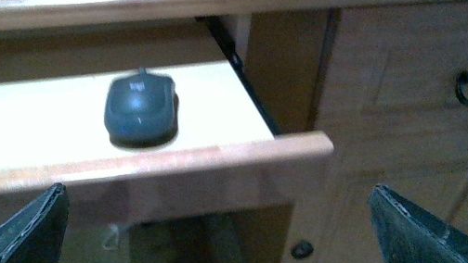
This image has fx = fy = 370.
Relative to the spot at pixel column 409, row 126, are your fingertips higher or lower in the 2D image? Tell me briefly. The fingertips are lower in the 2D image.
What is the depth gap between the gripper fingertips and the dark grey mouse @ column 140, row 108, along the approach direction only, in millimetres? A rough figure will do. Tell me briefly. 165 mm more.
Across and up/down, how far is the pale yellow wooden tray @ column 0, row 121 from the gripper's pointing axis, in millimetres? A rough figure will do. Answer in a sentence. The in-plane displacement from the gripper axis to the pale yellow wooden tray @ column 0, row 121 amounts to 169 mm to the left and 95 mm down.
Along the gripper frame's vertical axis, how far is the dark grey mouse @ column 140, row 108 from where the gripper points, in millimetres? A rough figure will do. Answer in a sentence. In gripper coordinates, the vertical correction needed to align with the dark grey mouse @ column 140, row 108 is 64 mm down.
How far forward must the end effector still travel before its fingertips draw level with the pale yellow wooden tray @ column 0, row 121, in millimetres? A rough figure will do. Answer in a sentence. The pale yellow wooden tray @ column 0, row 121 is 198 mm ahead.
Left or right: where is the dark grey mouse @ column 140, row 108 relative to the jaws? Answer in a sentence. It's left for the dark grey mouse @ column 140, row 108.
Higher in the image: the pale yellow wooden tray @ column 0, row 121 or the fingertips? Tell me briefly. The pale yellow wooden tray @ column 0, row 121 is higher in the image.
